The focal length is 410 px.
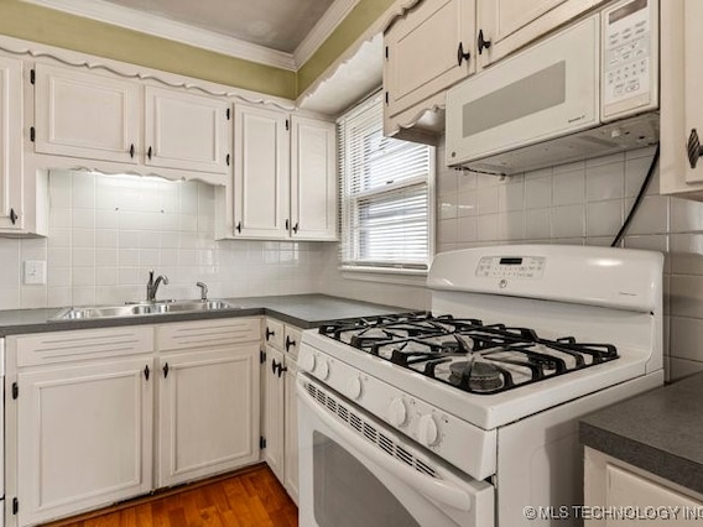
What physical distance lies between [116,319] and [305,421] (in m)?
1.10

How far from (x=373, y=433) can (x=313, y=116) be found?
2249mm

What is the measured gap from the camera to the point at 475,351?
106 centimetres

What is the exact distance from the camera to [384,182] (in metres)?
2.38

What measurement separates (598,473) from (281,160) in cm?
230

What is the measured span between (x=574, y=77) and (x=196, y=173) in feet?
6.40

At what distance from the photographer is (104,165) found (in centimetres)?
210

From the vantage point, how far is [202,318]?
6.76 ft

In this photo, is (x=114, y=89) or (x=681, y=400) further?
(x=114, y=89)

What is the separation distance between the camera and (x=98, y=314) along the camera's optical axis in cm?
227

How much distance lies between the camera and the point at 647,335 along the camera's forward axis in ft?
3.32

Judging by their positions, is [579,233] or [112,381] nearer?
[579,233]

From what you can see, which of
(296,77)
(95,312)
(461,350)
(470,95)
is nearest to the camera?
(461,350)

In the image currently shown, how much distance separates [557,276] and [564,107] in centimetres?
47

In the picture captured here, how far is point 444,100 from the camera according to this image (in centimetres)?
141

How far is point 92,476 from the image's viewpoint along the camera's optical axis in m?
1.86

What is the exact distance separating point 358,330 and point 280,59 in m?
2.07

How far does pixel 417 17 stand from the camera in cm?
154

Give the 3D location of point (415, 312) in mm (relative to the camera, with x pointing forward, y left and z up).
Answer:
(1987, -311, -239)

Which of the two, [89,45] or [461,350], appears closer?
[461,350]

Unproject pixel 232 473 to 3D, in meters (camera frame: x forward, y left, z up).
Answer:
(2.19, 0.64, -1.13)

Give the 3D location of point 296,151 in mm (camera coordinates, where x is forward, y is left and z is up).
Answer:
(2630, 355, 723)

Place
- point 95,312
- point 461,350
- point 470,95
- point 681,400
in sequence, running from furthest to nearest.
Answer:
1. point 95,312
2. point 470,95
3. point 461,350
4. point 681,400
